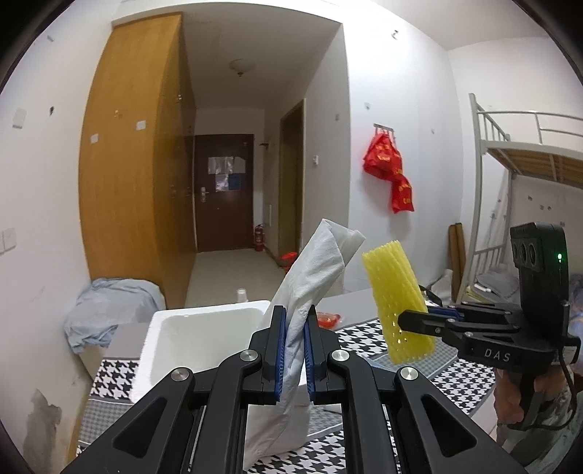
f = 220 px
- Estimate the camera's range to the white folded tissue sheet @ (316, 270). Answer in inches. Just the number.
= 4.4
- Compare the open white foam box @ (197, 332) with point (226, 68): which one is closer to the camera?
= open white foam box @ (197, 332)
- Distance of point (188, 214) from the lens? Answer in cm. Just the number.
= 290.6
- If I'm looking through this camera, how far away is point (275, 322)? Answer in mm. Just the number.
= 101
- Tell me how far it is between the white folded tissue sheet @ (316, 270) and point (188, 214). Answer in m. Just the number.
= 3.219
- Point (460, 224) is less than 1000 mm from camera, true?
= No
